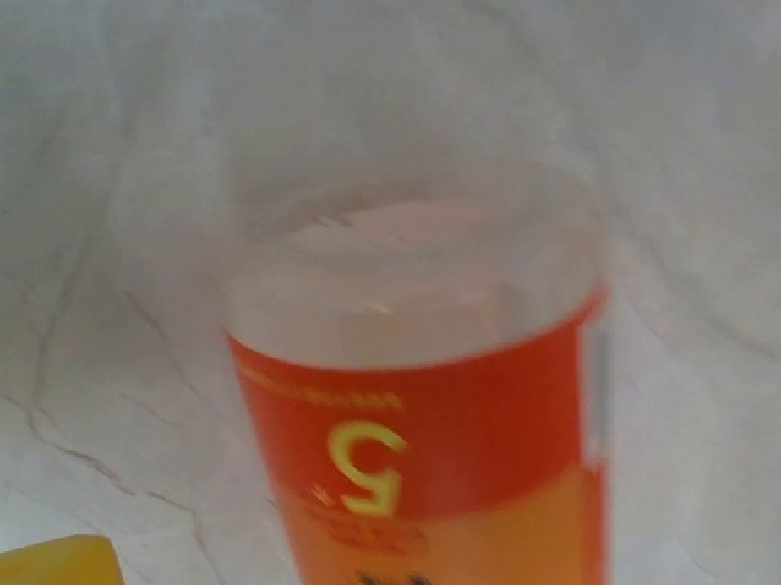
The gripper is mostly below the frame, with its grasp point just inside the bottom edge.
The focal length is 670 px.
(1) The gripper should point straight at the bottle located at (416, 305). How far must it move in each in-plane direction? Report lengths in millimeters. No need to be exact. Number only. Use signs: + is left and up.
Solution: 5, 38
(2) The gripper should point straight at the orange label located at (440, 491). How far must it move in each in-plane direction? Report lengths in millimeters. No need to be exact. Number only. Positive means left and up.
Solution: 2, 15
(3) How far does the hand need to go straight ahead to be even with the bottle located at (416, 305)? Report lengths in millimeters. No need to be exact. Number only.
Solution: 7
